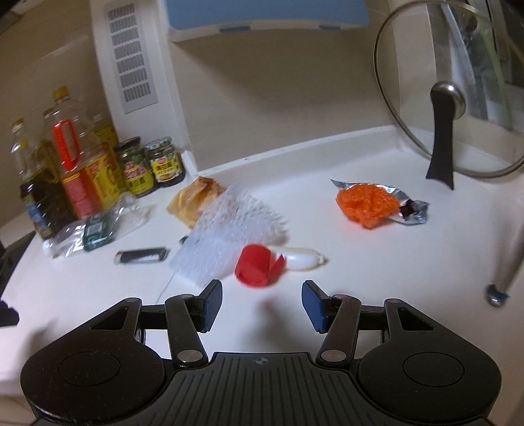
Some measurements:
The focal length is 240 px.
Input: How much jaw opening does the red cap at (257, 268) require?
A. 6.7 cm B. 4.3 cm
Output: B
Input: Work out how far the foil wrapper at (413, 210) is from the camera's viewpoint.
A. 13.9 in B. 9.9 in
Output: B
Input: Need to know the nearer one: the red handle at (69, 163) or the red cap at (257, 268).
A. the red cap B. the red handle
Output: A
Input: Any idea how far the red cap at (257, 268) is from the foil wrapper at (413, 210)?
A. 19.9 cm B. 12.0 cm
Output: A
